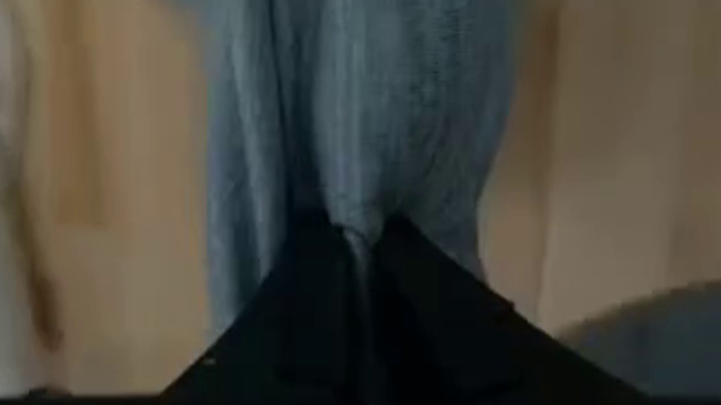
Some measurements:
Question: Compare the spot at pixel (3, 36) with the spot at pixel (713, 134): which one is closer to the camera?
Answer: the spot at pixel (713, 134)

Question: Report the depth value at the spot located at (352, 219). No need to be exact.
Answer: 0.11 m

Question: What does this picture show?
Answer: A dark gripper is at a bunched piece of grey-blue fabric, with a pale wooden surface behind it.

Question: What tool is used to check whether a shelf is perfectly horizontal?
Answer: A spirit level

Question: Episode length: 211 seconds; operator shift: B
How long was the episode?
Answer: 211 seconds

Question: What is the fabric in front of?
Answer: A pale wooden surface

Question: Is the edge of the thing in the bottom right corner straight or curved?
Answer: Curved

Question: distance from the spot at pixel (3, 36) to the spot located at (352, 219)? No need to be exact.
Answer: 0.28 m

